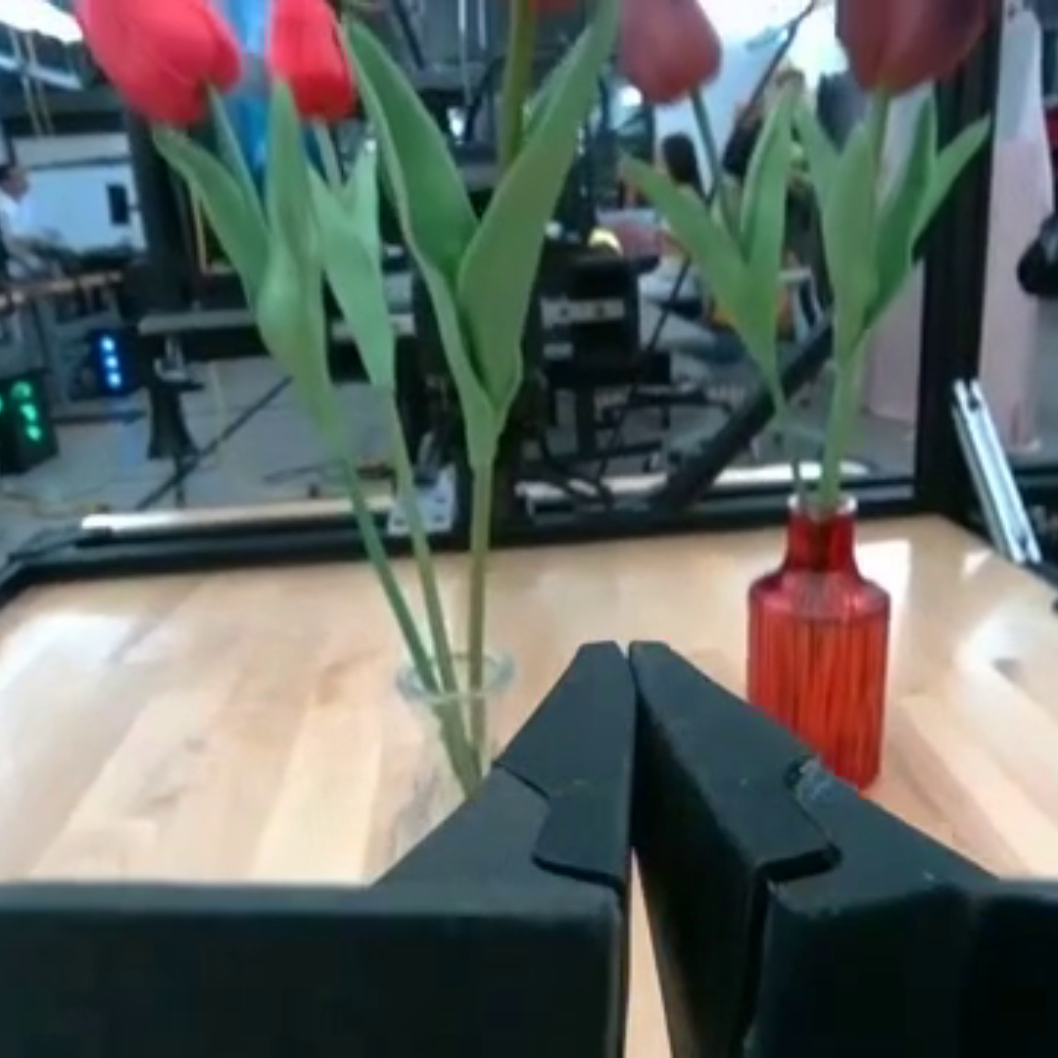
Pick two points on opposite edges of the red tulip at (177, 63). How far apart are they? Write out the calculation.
Physical span ~ 3.9 cm
Edge pixels: (98, 63), (242, 63)
Span in pixels = 242 - 98 = 144 px
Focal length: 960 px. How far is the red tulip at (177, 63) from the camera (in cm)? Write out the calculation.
Distance = focal length * physical span / span in pixels = 960 * 3.9 / 144 = 26.0 cm
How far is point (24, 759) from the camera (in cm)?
48.5
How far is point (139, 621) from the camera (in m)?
0.654
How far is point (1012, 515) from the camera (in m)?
0.679
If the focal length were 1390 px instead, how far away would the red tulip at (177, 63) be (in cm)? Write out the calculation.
Distance = focal length * physical span / span in pixels = 1390 * 3.9 / 144 = 37.6 cm
